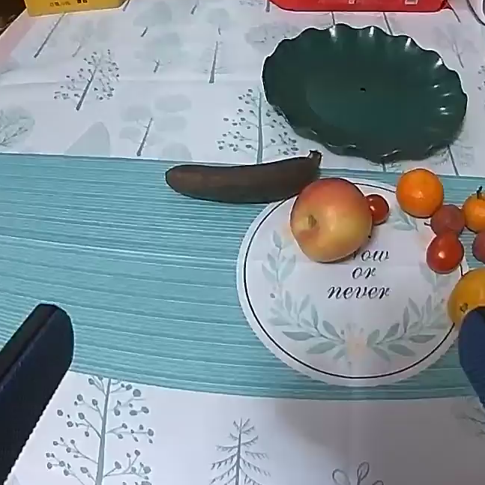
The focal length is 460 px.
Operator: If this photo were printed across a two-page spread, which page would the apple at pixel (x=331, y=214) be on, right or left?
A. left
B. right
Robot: B
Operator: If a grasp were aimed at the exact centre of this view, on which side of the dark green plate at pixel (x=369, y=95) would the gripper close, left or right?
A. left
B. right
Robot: A
